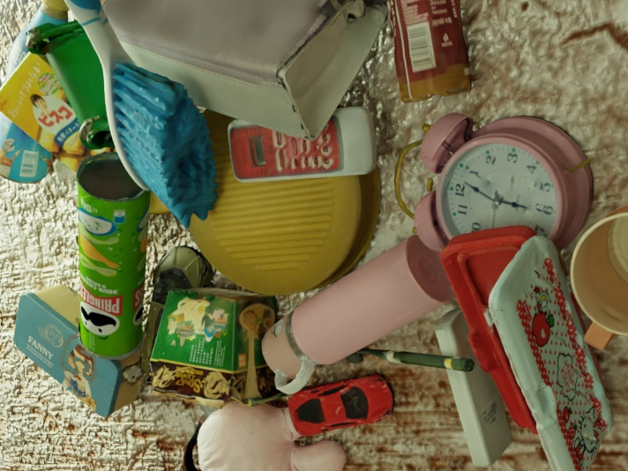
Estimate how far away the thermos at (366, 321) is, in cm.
73.4
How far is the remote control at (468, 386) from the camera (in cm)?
70.3
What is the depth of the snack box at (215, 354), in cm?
81.2
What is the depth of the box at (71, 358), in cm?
96.8
